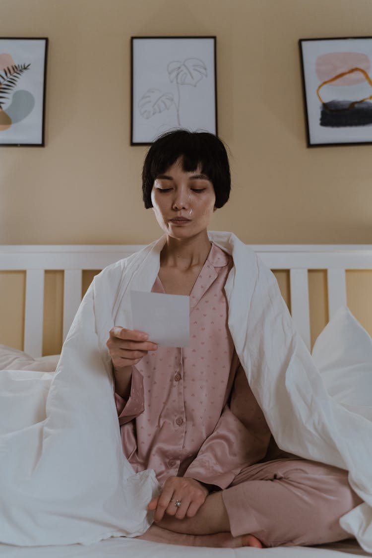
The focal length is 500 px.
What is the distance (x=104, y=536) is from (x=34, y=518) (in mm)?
120

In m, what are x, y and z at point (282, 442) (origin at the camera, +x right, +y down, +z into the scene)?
(0.18, 0.30, 0.91)

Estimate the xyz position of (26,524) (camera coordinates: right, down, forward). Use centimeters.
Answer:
(-24, 37, 77)

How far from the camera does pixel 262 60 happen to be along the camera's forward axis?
5.65 ft

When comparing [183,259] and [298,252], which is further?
[298,252]

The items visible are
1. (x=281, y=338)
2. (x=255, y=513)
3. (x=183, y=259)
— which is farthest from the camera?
(x=183, y=259)

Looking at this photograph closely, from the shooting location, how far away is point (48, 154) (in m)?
1.70

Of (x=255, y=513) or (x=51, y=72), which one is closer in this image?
(x=255, y=513)

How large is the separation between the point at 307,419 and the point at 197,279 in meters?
0.40

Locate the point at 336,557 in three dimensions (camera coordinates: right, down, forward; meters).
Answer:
(0.22, 0.40, 0.72)

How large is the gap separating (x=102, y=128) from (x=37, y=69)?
0.30 meters

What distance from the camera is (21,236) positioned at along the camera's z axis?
1676 mm

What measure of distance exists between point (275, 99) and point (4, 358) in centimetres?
120

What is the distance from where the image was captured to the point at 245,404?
1062 mm

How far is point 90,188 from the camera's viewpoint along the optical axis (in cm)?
169

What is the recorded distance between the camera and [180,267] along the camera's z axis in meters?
1.20

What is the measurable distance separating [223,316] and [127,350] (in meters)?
0.29

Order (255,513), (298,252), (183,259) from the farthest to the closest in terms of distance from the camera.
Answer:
(298,252) → (183,259) → (255,513)

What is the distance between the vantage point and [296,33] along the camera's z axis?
173 cm

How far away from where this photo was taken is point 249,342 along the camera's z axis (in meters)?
1.03

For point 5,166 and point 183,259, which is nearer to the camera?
point 183,259

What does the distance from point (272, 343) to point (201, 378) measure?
0.57 ft

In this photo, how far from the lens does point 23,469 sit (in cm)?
83
